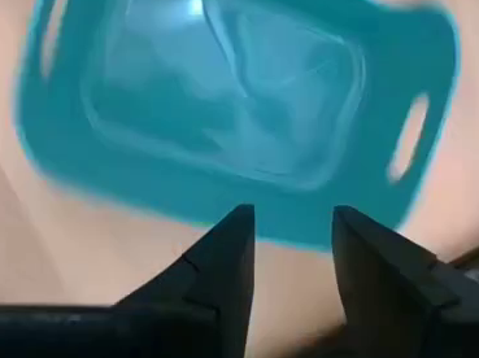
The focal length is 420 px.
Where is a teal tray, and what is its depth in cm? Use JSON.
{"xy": [223, 78], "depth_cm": 27.2}
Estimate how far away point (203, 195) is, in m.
0.281
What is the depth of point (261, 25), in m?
0.273
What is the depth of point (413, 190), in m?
0.319
